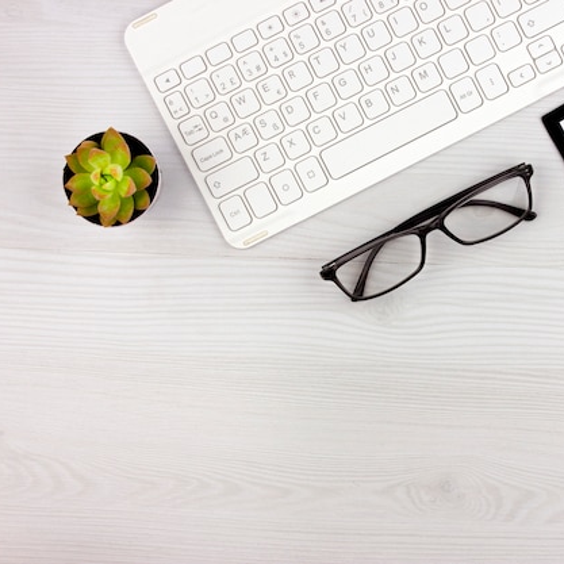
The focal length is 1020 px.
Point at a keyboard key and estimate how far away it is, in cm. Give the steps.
Pixel: (388, 134)
Endpoints: (326, 167), (451, 103)
Apparent size = √((451 - 326)² + (167 - 103)²) = 140 px
Real size ≈ 8.3 cm
Depth = focal length · real size / apparent size = 1020 · 8.3 / 140 = 60.5 cm
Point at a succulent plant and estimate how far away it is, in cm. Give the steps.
Pixel: (108, 179)
Endpoints: (89, 139), (127, 221)
Apparent size = √((127 - 89)² + (221 - 139)²) = 90 px
Real size ≈ 4.9 cm
Depth = focal length · real size / apparent size = 1020 · 4.9 / 90 = 55.5 cm
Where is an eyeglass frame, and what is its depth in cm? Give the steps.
Pixel: (428, 227)
Endpoints: (322, 279), (530, 176)
Apparent size = √((530 - 322)² + (279 - 176)²) = 232 px
Real size ≈ 13.8 cm
Depth = focal length · real size / apparent size = 1020 · 13.8 / 232 = 60.7 cm
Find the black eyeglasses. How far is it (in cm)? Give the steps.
Pixel: (448, 218)
Endpoints: (334, 283), (529, 185)
Apparent size = √((529 - 334)² + (283 - 185)²) = 218 px
Real size ≈ 13.2 cm
Depth = focal length · real size / apparent size = 1020 · 13.2 / 218 = 61.8 cm
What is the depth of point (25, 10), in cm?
61.8
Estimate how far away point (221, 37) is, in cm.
60.8
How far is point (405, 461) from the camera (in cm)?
61.8
